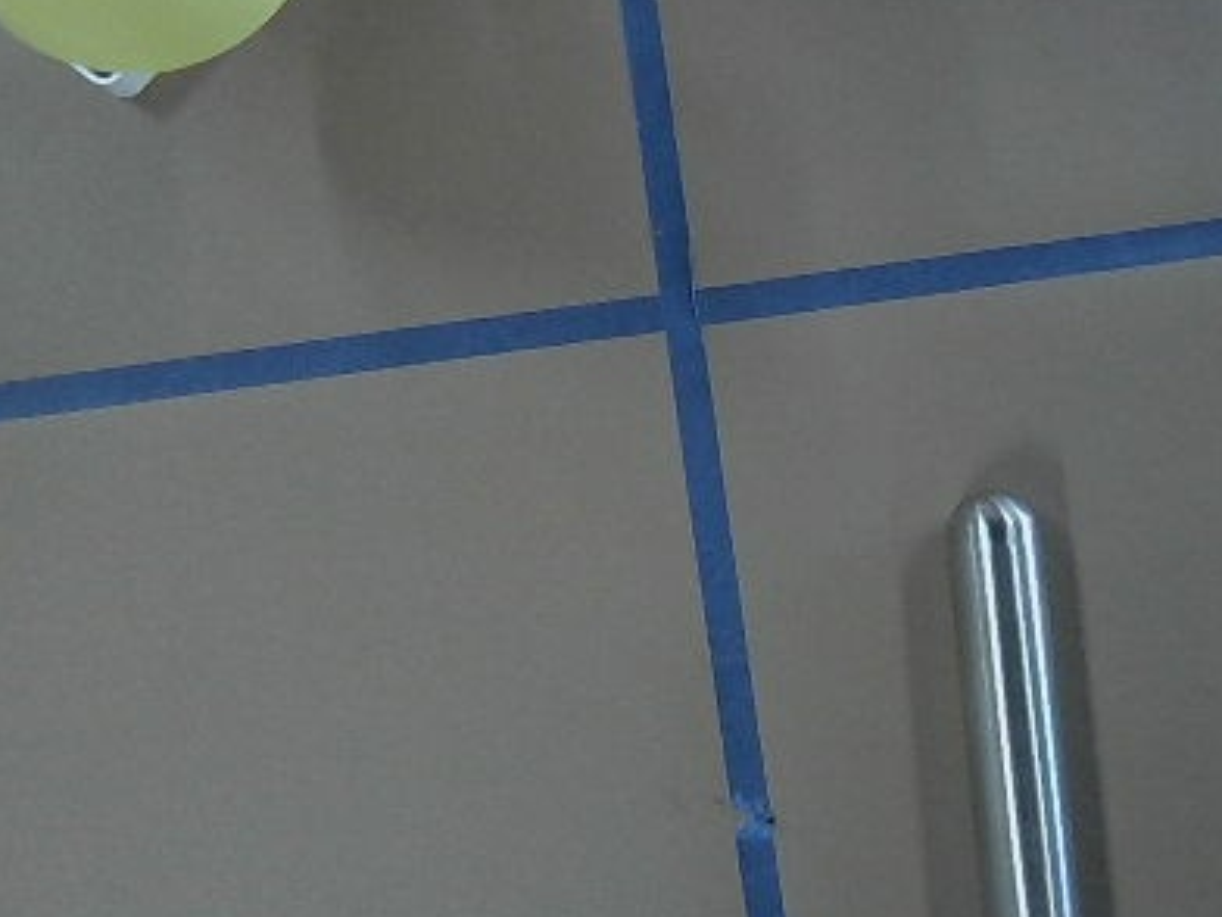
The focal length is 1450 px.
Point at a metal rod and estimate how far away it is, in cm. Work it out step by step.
Pixel: (995, 541)
Endpoints: (983, 843), (1070, 834)
Span in the image = sqrt((1070 - 983)^2 + (843 - 834)^2) = 87 px
Physical span: about 2.2 cm
Distance = focal length * physical span / span in the image = 1450 * 2.2 / 87 = 36.7 cm
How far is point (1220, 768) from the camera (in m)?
0.39
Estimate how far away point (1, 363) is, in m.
0.38
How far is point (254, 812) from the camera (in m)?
0.38
